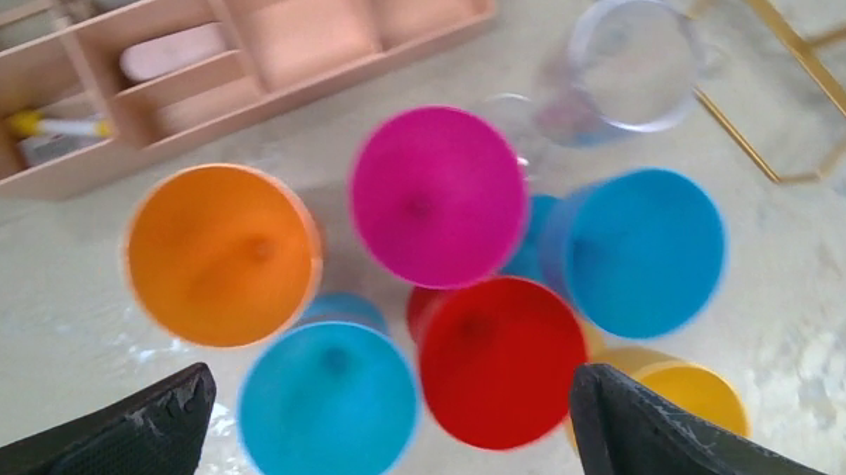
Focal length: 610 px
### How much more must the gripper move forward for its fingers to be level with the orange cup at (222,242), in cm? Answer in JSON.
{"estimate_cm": 16.7}

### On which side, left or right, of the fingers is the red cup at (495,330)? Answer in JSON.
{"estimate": "right"}

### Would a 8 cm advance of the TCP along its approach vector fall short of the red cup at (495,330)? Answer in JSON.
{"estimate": true}

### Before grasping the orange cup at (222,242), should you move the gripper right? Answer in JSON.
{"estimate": false}

